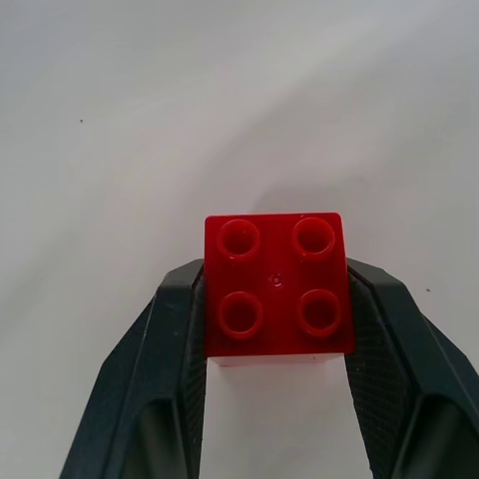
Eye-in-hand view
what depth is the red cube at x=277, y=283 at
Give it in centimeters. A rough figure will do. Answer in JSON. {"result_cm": 8}
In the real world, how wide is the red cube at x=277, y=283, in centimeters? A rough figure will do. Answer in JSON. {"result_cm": 3}
